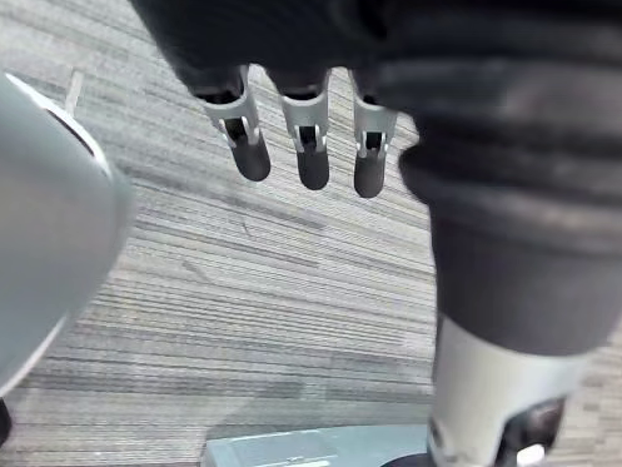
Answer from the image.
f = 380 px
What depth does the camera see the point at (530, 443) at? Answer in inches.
Roughly 2.6 in.
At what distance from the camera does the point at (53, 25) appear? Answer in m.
Roughly 0.560 m.
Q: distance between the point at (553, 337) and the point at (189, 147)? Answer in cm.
Roughly 61.4 cm.
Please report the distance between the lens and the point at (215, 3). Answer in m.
Roughly 0.069 m.
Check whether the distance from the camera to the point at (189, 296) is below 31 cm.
No.
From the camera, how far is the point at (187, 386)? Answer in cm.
Roughly 58.0 cm.
